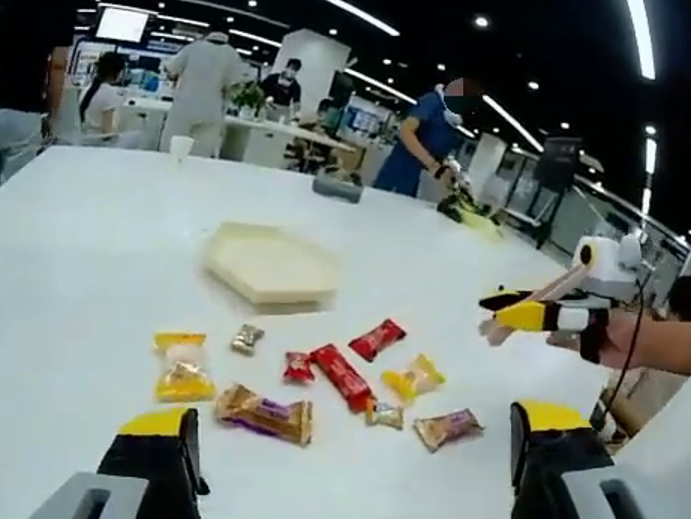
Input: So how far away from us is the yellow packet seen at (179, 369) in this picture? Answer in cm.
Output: 24.0 cm
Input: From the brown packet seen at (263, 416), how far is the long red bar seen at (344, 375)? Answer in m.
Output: 0.107 m
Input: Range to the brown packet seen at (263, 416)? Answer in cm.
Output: 22.9 cm
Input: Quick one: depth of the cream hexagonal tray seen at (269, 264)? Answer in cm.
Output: 48.2 cm
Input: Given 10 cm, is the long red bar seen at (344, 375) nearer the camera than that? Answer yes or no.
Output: No
